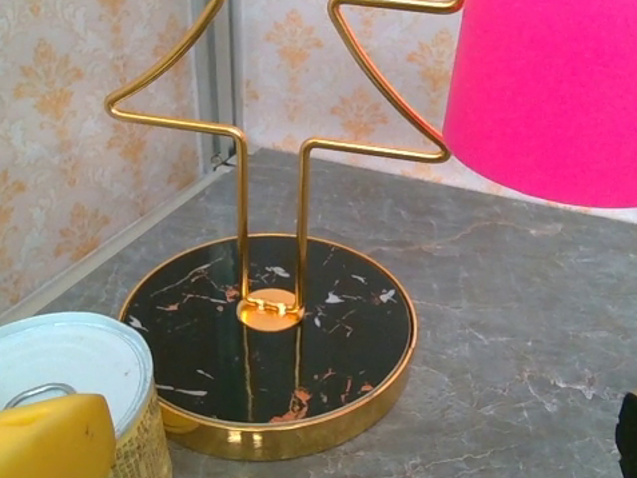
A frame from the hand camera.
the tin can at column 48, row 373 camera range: 0.19 m
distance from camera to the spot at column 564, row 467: 0.23 m
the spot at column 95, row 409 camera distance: 0.10 m
